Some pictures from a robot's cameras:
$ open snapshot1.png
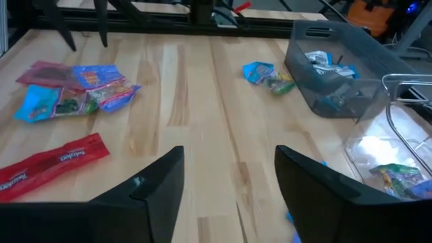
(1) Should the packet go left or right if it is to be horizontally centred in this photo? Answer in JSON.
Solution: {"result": "right"}
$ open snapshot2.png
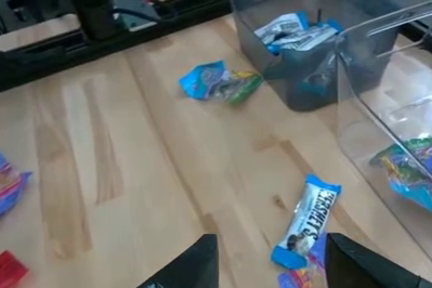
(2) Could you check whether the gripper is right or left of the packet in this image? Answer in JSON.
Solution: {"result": "left"}
